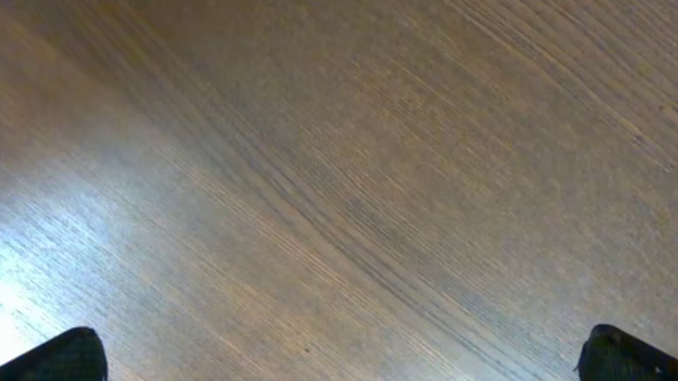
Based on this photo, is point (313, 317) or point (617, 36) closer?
point (617, 36)

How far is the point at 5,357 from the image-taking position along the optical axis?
385 mm

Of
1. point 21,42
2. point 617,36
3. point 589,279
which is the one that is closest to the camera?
point 617,36

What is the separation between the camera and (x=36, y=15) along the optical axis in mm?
318

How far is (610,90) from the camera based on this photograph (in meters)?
0.270

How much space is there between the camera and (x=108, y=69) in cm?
31.8

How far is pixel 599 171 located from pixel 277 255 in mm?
207

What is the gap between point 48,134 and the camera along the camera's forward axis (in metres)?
0.336

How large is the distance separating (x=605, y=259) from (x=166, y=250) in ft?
0.942

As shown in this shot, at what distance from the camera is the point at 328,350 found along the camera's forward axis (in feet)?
1.101

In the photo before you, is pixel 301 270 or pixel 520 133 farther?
pixel 301 270

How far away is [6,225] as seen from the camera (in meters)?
0.357

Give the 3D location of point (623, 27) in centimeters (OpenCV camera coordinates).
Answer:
(15.9, -9.1, 26.2)

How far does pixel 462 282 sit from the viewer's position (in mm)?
309

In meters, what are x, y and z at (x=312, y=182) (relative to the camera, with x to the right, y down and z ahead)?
(-0.017, -0.005, 0.311)

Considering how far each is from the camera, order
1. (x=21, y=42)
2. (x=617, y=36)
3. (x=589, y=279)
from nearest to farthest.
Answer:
(x=617, y=36) → (x=589, y=279) → (x=21, y=42)

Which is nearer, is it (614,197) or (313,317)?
(614,197)

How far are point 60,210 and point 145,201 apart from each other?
6.7cm

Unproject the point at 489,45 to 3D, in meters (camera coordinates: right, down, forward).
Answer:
(0.087, -0.084, 0.276)

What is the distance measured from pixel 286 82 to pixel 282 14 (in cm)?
4.1

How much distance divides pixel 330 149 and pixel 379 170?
3.3 cm

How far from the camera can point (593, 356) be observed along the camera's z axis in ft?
0.300

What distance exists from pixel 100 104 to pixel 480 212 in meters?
0.258
